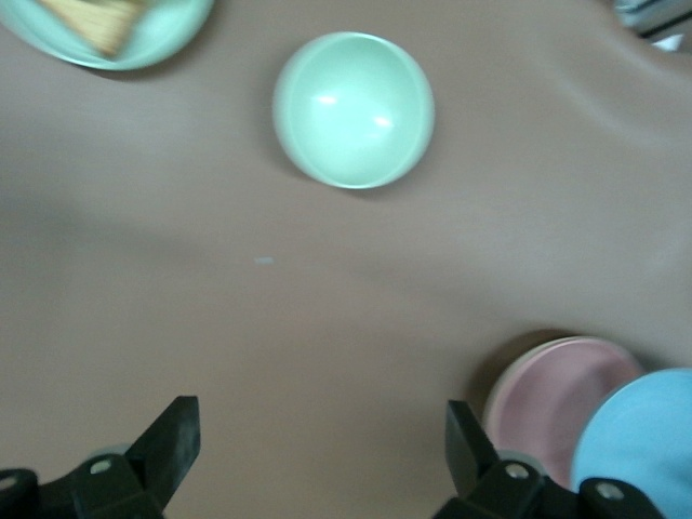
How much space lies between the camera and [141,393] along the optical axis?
0.45 m

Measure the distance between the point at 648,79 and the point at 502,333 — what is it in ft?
1.05

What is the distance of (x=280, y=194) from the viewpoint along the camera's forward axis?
43.2cm

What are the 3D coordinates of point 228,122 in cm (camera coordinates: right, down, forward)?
(-12.0, -14.1, 41.6)

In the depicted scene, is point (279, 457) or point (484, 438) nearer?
point (484, 438)

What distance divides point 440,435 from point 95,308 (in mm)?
406

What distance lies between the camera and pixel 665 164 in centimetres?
47.0

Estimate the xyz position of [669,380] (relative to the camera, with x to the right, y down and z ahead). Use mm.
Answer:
(332, 120, 430)

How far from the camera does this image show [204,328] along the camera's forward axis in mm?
445

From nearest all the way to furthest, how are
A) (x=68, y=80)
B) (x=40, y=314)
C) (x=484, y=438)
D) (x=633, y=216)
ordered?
(x=484, y=438)
(x=68, y=80)
(x=40, y=314)
(x=633, y=216)

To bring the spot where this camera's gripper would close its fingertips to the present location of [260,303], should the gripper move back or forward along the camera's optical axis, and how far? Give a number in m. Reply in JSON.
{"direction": "forward", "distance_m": 0.283}

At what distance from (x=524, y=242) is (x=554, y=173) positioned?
81mm

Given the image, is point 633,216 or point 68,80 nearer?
point 68,80

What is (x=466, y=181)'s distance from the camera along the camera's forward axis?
0.45m

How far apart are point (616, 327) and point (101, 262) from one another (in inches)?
22.89

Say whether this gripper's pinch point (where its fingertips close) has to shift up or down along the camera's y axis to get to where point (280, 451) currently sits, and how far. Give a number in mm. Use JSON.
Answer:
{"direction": "down", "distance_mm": 151}

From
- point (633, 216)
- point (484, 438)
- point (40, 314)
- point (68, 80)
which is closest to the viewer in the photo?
point (484, 438)

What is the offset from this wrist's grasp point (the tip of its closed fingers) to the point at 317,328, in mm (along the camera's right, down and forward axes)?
(-25, 8, 294)

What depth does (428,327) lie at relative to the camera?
47.1 centimetres

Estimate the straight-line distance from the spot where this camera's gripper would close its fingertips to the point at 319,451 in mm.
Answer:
352

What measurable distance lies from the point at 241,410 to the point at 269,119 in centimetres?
31.3

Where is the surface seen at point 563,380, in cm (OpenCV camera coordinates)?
(24.9, 13.5, 48.3)

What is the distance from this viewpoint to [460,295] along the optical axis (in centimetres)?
46.9

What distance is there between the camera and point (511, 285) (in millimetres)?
474

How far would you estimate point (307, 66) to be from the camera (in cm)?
37.6

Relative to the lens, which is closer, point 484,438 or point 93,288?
point 484,438

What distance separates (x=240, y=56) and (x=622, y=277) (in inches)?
19.10
